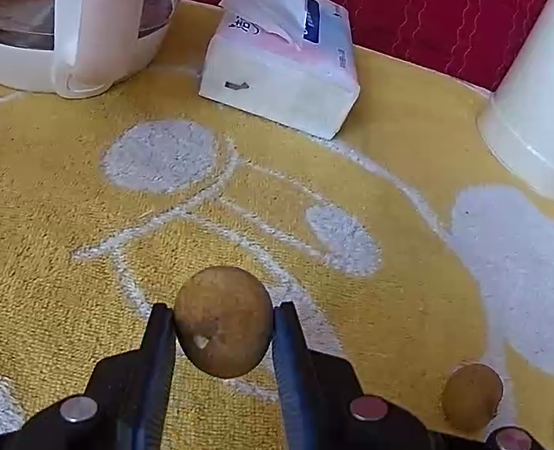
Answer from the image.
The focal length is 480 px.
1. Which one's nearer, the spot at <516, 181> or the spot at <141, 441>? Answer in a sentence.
For the spot at <516, 181> versus the spot at <141, 441>, closer to the camera is the spot at <141, 441>.
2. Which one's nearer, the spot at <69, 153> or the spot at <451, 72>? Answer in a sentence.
For the spot at <69, 153> versus the spot at <451, 72>, closer to the camera is the spot at <69, 153>.
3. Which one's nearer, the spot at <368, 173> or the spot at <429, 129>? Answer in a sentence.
For the spot at <368, 173> versus the spot at <429, 129>, closer to the camera is the spot at <368, 173>.
